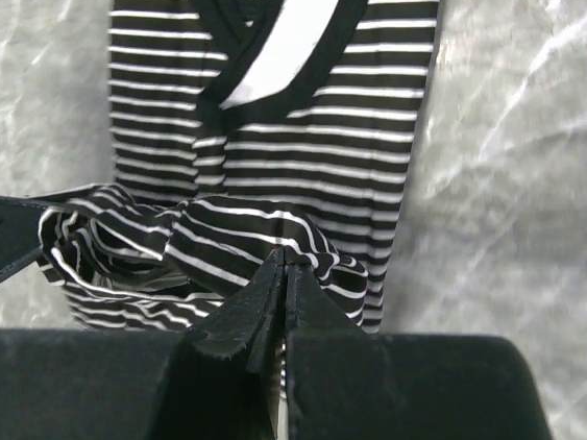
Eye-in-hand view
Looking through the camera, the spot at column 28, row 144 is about 32 cm away.
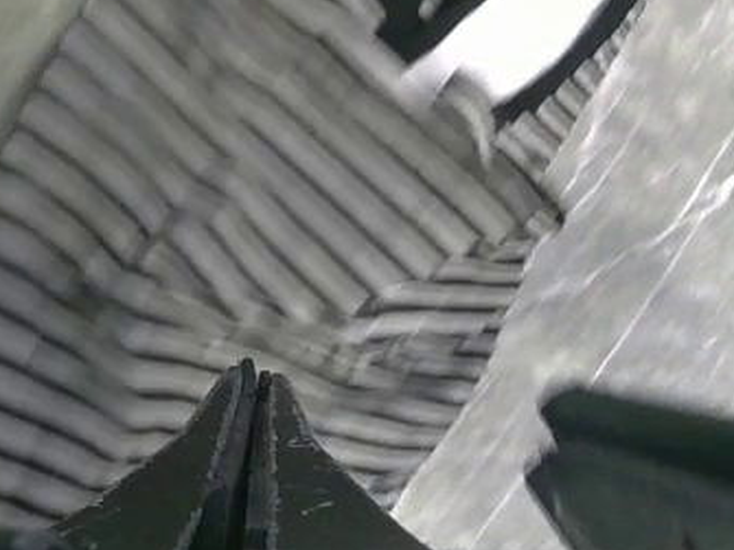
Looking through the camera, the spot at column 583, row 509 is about 19 cm away.
